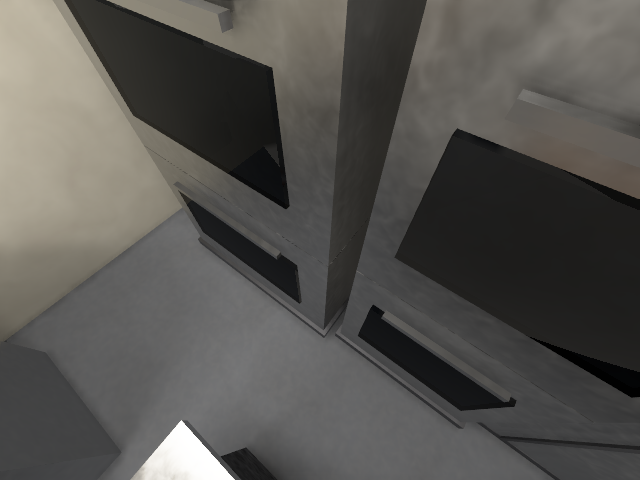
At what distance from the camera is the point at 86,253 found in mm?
2061

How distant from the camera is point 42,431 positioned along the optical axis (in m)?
1.27

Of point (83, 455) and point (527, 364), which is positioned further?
point (83, 455)

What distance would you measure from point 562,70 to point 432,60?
0.17m

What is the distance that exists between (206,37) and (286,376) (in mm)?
1786

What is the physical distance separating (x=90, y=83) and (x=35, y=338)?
1.74 metres

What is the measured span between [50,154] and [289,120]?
69.15 inches

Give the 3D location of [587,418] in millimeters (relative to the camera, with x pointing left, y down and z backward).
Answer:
(-815, 544, -844)

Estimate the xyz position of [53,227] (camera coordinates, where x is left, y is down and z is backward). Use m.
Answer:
(1.727, -0.081, -1.797)

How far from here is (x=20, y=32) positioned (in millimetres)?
1281

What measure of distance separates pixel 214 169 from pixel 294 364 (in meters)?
1.34

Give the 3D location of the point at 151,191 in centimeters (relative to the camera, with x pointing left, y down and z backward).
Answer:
(135.7, -39.1, -223.4)

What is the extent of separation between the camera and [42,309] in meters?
2.01

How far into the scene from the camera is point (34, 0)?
1.27m

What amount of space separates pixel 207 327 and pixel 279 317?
0.51 m

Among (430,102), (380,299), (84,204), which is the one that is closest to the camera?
(430,102)

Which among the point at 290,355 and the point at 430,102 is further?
the point at 290,355

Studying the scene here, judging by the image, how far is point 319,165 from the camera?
71.3cm

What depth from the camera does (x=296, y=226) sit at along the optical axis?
1.04 m

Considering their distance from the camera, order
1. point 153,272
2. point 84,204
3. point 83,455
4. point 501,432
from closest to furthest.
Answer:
point 83,455
point 501,432
point 84,204
point 153,272

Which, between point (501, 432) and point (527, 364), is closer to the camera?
point (527, 364)

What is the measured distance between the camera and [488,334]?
859 mm

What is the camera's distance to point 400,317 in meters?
1.16
